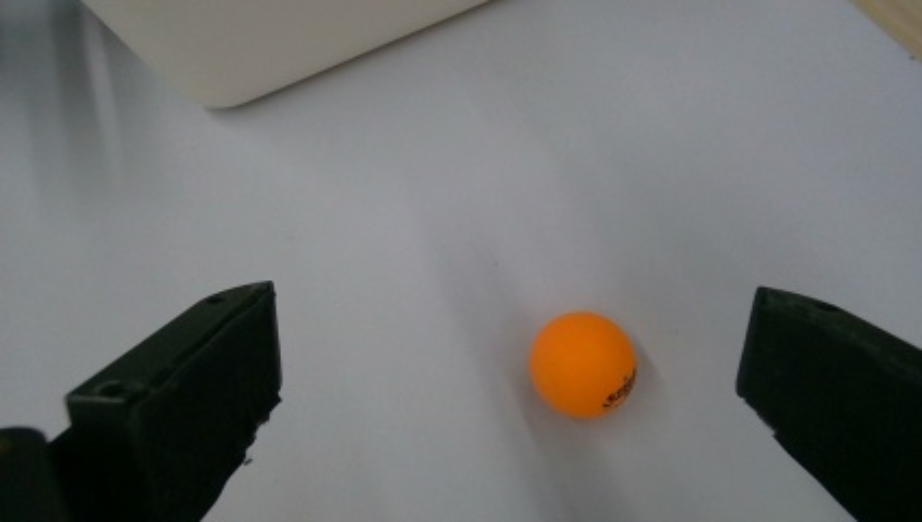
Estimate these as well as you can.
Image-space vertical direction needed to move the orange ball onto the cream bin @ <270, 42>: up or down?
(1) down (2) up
(2)
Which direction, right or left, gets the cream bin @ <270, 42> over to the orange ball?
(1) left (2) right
(2)
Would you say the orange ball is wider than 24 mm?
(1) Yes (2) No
(1)
